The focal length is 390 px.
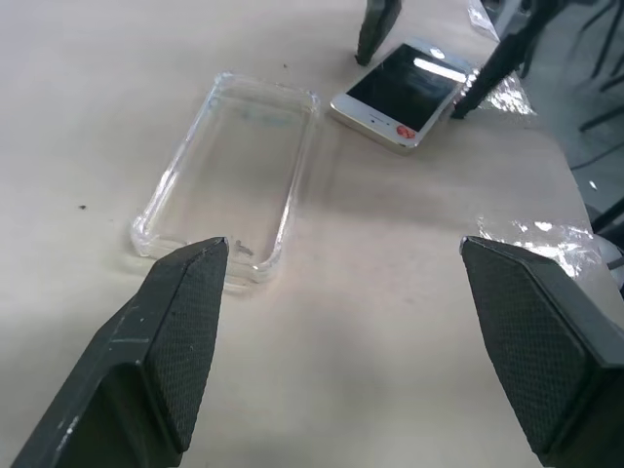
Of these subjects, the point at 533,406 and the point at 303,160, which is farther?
the point at 303,160

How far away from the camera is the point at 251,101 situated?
0.708 feet

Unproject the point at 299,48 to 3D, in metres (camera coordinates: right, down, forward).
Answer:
(-0.008, -0.124, 0.253)

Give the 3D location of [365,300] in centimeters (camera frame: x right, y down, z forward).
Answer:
(2.2, 2.7, 15.6)

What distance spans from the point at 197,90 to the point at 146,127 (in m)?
0.040

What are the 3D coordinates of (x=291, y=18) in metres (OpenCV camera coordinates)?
(-0.015, -0.156, 0.273)

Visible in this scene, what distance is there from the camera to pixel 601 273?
18.5cm

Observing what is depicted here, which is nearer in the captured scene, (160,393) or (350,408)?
(160,393)

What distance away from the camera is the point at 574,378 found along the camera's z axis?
0.060 m

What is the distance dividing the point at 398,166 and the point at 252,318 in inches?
4.57

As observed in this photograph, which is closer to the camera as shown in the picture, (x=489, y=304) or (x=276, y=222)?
(x=489, y=304)

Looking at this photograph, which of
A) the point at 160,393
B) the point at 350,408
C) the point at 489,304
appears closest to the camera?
the point at 160,393

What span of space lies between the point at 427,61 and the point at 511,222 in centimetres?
14.1

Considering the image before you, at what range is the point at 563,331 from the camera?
6.3cm

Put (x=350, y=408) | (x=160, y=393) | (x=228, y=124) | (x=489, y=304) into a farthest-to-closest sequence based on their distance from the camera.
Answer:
(x=228, y=124) → (x=350, y=408) → (x=489, y=304) → (x=160, y=393)

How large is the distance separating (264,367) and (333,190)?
0.092 meters

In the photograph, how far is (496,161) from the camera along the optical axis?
0.224 meters

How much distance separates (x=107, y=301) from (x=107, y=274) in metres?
0.011

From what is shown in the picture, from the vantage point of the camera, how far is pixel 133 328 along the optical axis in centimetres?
6.2

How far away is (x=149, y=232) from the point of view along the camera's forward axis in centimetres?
15.7

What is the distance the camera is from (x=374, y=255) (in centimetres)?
17.0

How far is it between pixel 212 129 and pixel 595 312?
180 millimetres

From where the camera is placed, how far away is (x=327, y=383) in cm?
13.3
